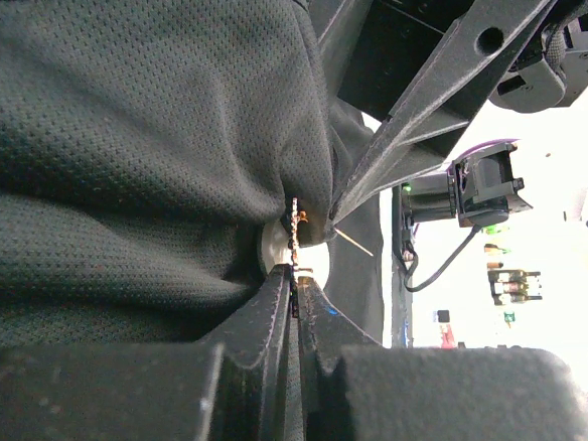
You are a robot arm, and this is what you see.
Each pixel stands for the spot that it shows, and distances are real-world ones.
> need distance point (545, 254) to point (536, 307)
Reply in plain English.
Roughly 369 mm.
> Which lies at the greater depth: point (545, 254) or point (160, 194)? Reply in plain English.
Point (545, 254) is the more distant one.
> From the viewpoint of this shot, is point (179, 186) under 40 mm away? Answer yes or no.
no
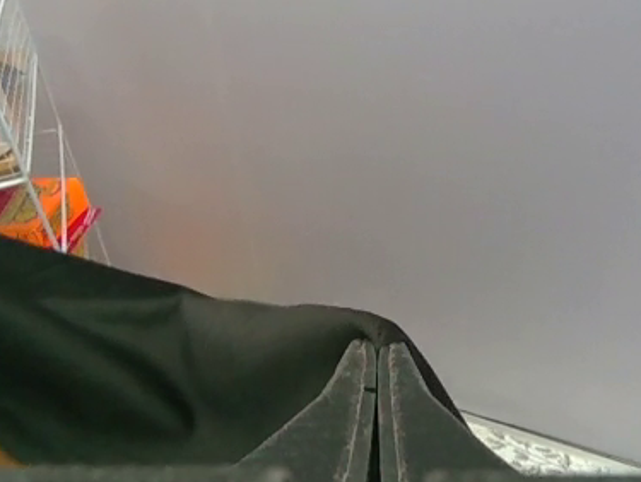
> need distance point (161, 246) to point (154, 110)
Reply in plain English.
Roughly 215 mm.
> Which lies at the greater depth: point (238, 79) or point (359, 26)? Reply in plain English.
Point (238, 79) is the more distant one.
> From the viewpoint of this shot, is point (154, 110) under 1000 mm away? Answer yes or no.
yes
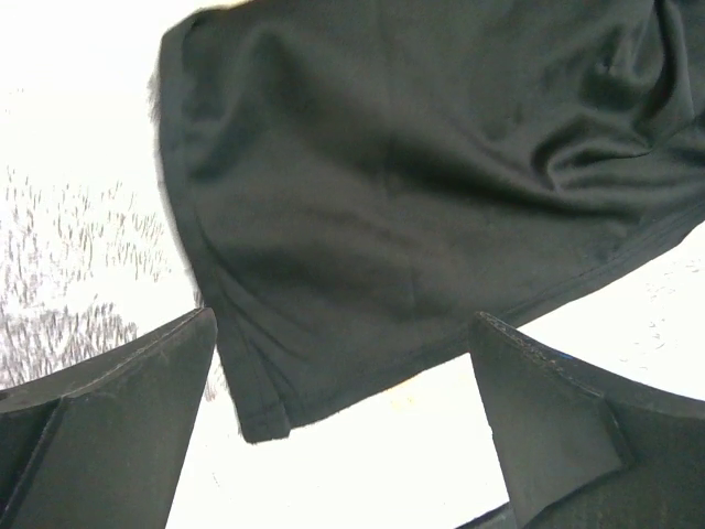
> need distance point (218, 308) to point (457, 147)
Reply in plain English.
Roughly 149 mm.
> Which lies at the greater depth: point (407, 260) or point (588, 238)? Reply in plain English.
Point (588, 238) is the more distant one.
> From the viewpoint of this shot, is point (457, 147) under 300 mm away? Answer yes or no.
yes
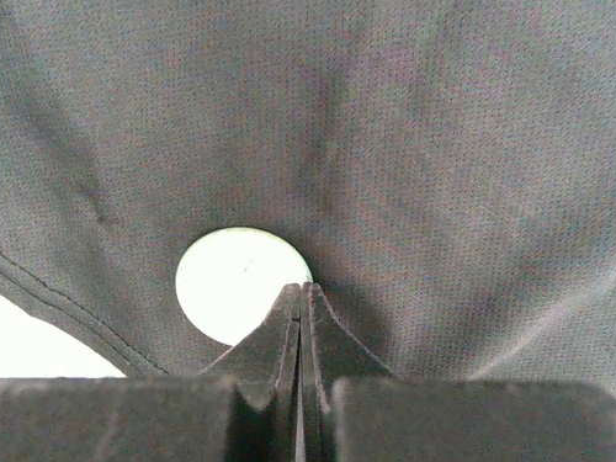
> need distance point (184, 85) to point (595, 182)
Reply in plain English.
Roughly 114 mm.
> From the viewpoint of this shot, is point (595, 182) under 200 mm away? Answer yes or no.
yes
